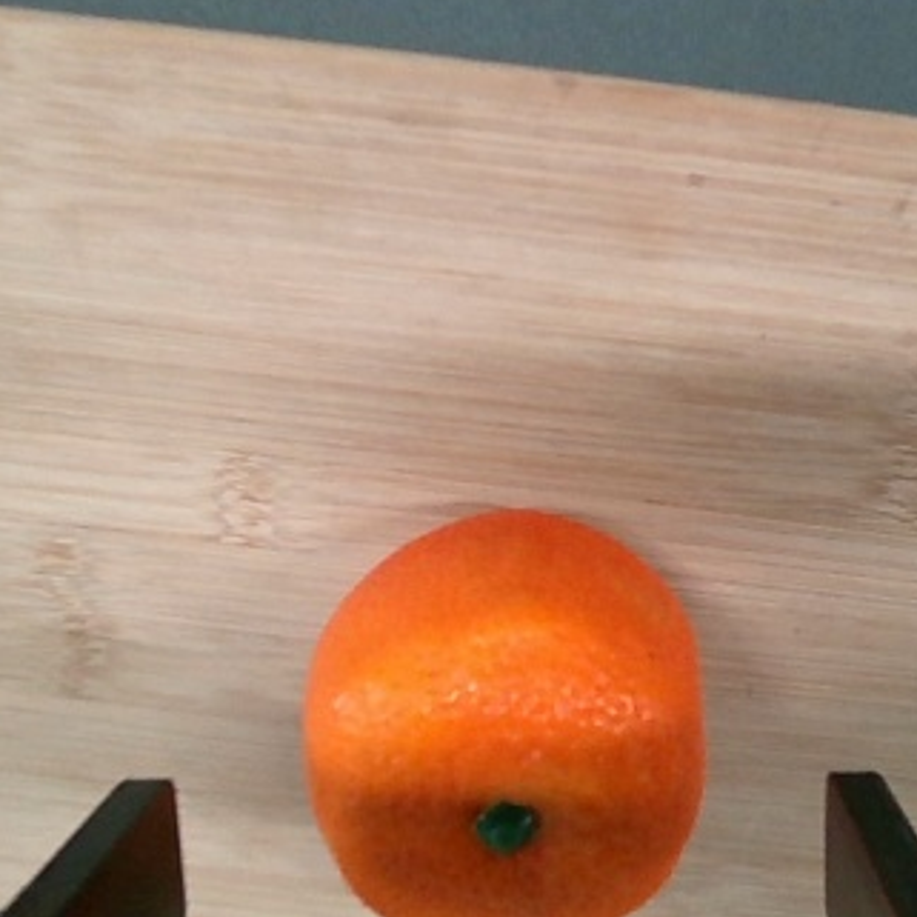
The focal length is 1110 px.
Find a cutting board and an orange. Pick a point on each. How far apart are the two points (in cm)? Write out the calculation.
Cutting board: pixel (75, 338), depth ~ 19.9 cm
Orange: pixel (501, 709), depth ~ 16.4 cm
Offset in the image plane ~ 9.8 cm
Depth offset = 19.9 - 16.4 = 3.5 cm
Straight-line distance = sqrt(offset in the image plane**2 + depth offset**2) = sqrt(9.8**2 + 3.5**2) = 10.4 cm
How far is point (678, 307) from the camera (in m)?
0.195
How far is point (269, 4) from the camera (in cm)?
19.3
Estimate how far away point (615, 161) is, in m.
0.188
